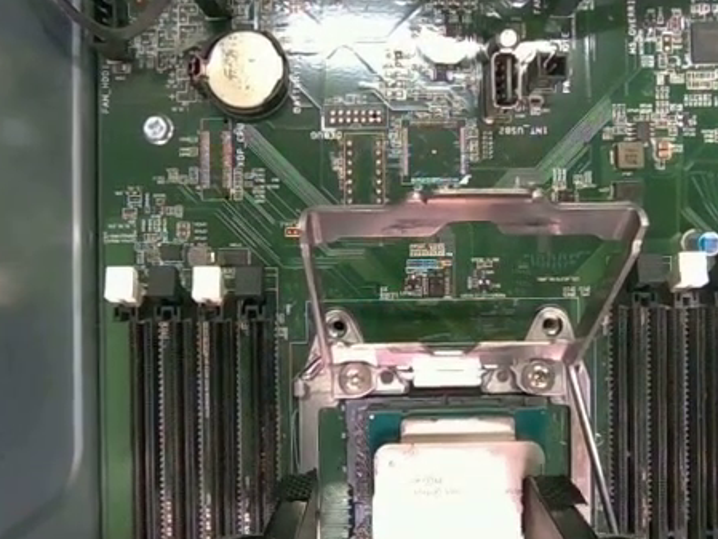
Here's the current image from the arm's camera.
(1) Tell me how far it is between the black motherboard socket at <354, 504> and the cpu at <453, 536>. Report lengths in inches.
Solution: around 1.0 inches
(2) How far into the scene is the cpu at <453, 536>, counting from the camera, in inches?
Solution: around 6.2 inches
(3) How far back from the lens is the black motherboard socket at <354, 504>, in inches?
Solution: around 6.5 inches
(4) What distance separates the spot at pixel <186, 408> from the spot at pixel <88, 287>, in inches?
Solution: around 1.6 inches
